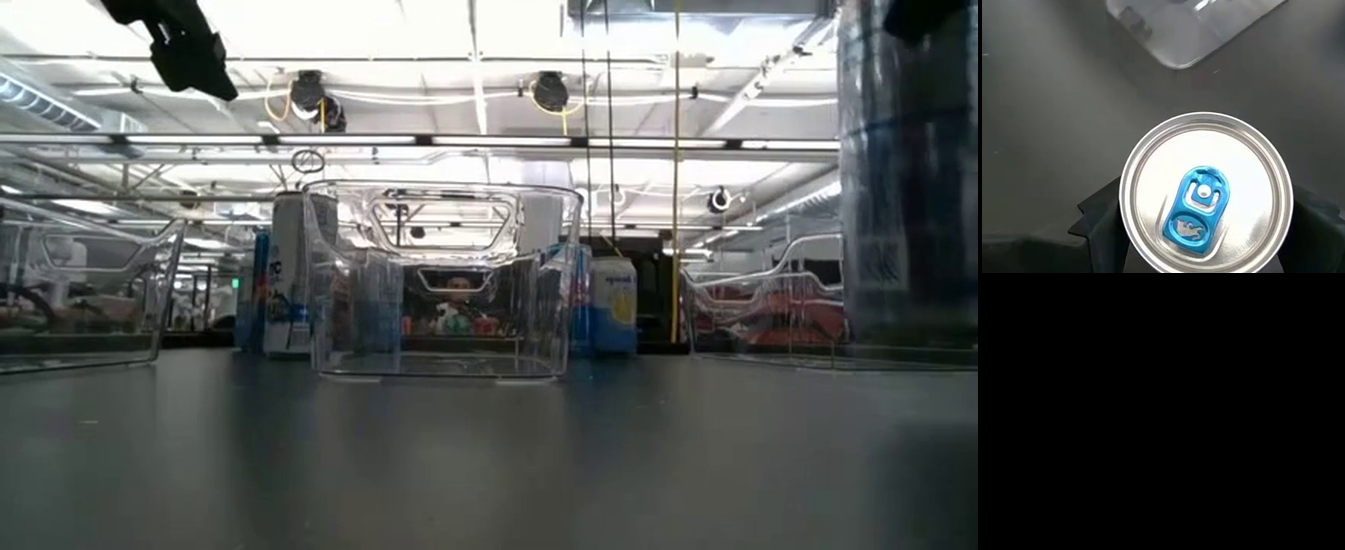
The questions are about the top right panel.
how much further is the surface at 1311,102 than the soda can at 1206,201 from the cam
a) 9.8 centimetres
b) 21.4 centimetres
b)
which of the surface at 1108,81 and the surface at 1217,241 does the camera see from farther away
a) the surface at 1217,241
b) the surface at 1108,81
b)
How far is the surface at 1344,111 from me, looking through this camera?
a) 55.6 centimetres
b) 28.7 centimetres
b)
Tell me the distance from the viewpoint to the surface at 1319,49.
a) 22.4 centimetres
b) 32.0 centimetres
b)
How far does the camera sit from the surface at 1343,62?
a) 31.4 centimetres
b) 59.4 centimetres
a)
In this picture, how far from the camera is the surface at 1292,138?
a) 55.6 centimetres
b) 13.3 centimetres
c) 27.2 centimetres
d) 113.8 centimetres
c)
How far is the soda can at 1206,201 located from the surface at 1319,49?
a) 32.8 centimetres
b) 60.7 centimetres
a)
